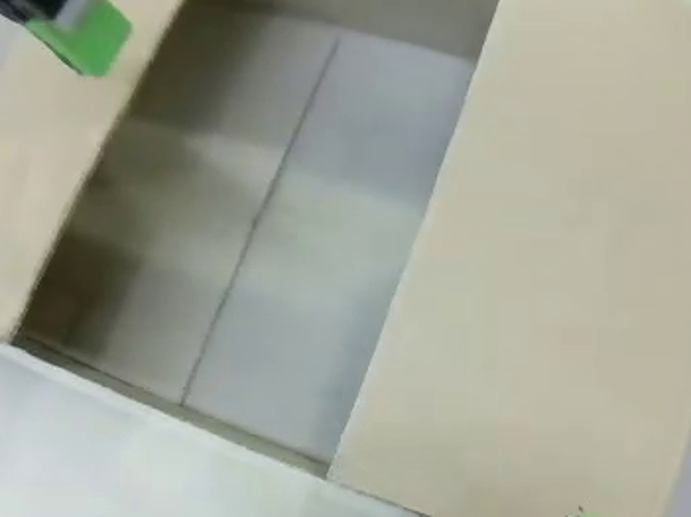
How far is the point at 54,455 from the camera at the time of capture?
0.881ft

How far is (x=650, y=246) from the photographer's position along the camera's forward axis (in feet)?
0.826

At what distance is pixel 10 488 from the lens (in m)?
0.262

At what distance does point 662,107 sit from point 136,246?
0.290 m

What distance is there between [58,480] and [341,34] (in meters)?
0.304

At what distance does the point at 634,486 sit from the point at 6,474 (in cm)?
25.0

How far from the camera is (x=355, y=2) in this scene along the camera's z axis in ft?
1.304

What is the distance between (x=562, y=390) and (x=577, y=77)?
4.75 inches

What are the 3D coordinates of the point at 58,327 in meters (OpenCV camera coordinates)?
(-0.170, 0.038, 0.396)

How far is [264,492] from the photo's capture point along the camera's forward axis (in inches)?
10.12

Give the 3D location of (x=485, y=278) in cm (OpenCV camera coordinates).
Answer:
(4.8, 0.6, 24.3)

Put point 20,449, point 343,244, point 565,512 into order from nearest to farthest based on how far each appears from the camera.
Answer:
point 565,512
point 20,449
point 343,244

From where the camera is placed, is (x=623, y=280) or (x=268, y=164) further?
(x=268, y=164)

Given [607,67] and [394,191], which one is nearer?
[607,67]

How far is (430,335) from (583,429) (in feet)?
0.212

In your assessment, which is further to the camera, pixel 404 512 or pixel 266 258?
pixel 266 258

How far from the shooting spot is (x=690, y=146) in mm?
262

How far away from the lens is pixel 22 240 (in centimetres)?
25.6

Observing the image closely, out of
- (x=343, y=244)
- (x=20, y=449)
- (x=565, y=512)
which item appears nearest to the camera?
(x=565, y=512)

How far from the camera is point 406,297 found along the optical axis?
0.786 ft

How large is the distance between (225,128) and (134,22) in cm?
14.0

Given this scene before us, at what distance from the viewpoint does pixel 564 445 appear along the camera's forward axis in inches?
9.18

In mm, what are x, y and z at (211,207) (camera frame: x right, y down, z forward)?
(-77, -30, 404)
